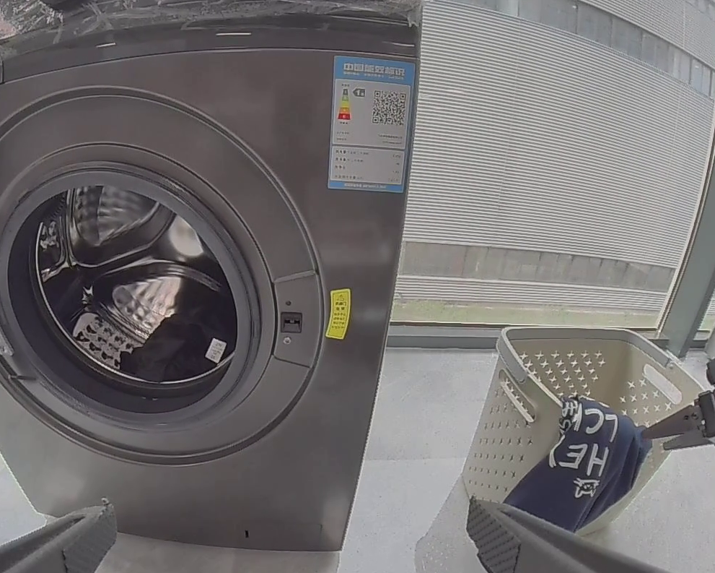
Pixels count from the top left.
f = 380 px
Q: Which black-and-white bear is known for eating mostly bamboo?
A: The giant panda
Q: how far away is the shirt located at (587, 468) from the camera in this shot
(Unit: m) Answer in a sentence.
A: The scene depth at the shirt located at (587, 468) is 0.432 meters.
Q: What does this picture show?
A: A front-loading washing machine stands next to a laundry basket by a window, with robot grippers reaching into view.
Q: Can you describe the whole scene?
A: A dark grey front-loading washing machine with some dark fabric in its drum stands on a pale floor. To its right, a gripper holds a navy garment with white lettering at a cream plastic basket. Behind them, a large window looks out on a building with ribbed walls.
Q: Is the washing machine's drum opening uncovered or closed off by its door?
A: The drum opening is uncovered, as the door is open.
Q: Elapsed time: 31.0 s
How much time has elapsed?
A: The elapsed time is 31.0 s.
